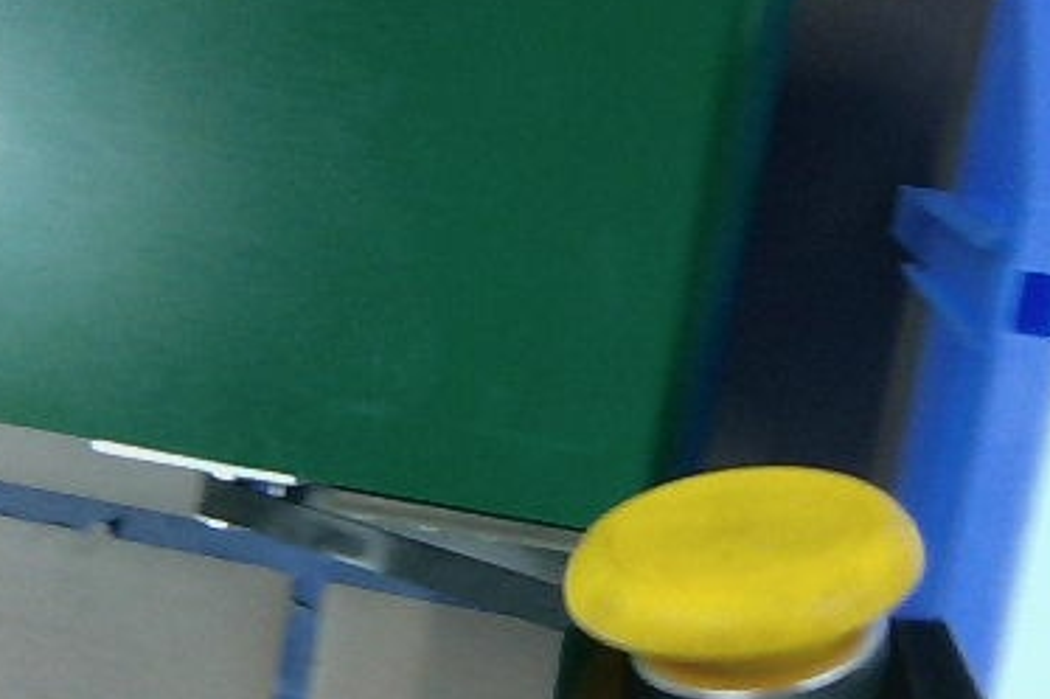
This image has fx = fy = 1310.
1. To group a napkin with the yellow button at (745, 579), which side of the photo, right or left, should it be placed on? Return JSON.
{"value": "right"}
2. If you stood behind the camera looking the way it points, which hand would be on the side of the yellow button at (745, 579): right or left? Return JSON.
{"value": "right"}
